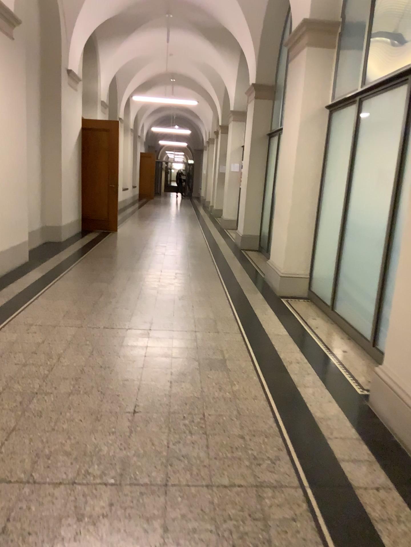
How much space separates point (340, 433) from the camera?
249cm

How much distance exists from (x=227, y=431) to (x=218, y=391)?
0.48m

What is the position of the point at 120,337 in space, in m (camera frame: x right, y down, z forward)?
(-0.70, 0.58, 3.73)

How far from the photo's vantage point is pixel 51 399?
2.67m

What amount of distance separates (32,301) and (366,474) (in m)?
3.48

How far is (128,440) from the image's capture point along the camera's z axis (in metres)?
2.31

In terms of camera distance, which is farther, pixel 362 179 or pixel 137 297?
pixel 137 297

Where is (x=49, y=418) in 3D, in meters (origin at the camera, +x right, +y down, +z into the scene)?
(-0.84, 0.82, 2.46)

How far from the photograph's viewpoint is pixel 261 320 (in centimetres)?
445

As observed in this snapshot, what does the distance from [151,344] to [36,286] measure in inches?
78.3

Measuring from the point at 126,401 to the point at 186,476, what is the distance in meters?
0.75

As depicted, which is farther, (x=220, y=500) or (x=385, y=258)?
(x=385, y=258)

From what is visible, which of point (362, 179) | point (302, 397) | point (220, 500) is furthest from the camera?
point (362, 179)

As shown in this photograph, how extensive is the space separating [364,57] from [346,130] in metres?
0.65

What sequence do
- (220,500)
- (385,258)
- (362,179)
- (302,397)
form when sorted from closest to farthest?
(220,500)
(302,397)
(385,258)
(362,179)

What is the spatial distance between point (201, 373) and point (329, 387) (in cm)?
88

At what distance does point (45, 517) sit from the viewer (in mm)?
1771

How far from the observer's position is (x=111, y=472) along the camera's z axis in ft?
6.74

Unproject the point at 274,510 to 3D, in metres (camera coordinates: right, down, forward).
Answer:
(0.29, 1.01, 1.88)

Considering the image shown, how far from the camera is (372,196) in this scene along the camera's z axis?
3.86 meters

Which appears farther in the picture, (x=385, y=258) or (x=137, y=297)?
(x=137, y=297)

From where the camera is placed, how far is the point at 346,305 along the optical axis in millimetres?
4383

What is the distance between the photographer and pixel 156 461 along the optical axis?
2160 mm
